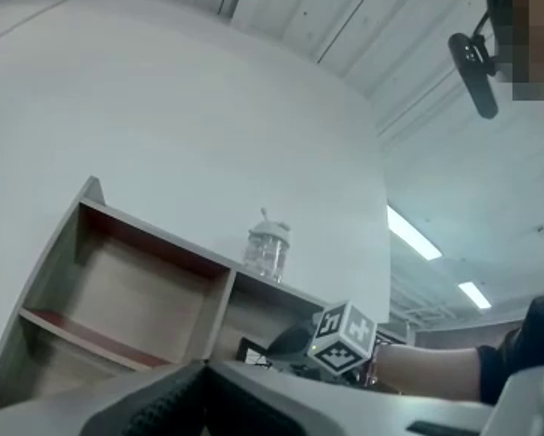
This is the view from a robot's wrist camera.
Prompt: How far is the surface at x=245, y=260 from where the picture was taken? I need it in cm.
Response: 49.2 cm

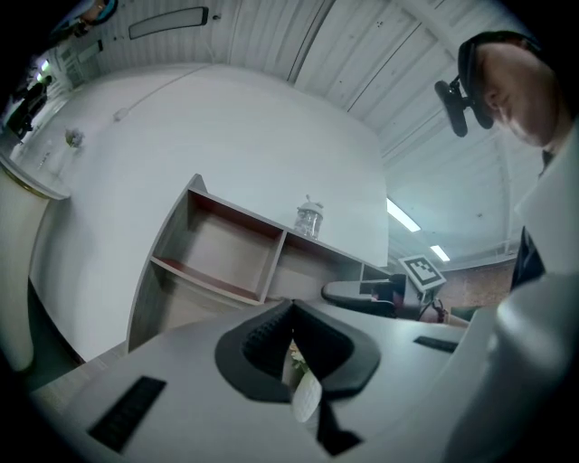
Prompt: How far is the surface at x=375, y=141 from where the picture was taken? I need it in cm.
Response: 113.1 cm

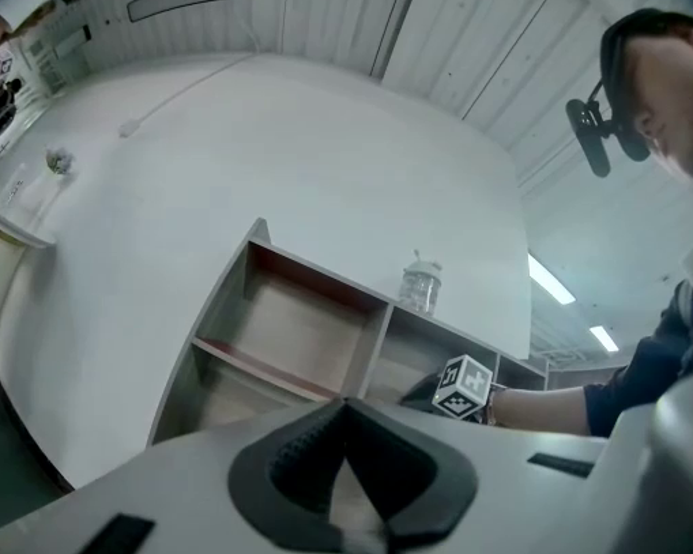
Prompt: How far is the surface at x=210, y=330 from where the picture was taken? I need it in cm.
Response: 34.0 cm

